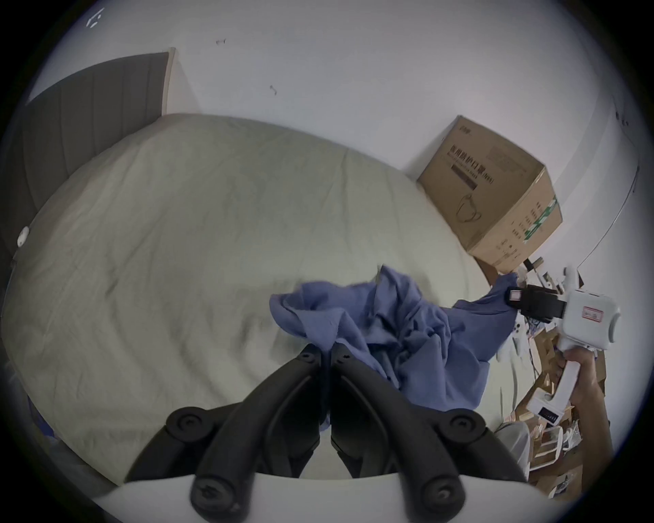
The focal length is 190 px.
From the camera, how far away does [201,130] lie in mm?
504

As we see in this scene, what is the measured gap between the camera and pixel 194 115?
61.8 cm

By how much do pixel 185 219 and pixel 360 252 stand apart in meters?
0.34

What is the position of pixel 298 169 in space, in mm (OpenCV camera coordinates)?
(-82, -266, 511)

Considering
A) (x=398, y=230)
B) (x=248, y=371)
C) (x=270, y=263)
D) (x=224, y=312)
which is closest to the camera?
(x=248, y=371)

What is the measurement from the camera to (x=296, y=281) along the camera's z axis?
0.29 metres

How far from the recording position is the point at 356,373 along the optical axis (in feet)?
0.24

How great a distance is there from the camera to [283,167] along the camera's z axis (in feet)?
1.61

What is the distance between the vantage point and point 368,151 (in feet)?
3.02

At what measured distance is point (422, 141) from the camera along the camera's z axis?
0.86 metres

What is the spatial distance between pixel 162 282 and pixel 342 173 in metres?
0.59

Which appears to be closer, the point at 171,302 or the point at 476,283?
the point at 171,302

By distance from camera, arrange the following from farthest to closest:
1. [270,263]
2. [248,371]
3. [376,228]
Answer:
[376,228], [270,263], [248,371]

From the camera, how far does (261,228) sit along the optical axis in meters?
0.32

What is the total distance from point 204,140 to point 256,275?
0.54 metres

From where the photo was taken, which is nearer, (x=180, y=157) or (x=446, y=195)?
(x=180, y=157)

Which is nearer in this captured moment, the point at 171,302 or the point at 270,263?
the point at 171,302

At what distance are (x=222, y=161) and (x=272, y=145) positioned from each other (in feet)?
0.75

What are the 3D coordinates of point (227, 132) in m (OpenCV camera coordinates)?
(-0.370, -0.483, 0.551)

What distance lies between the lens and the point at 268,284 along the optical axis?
0.27m

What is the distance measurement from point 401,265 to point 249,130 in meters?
0.75

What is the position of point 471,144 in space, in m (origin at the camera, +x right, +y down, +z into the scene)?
(0.703, -0.574, 0.652)

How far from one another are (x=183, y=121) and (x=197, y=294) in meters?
0.88
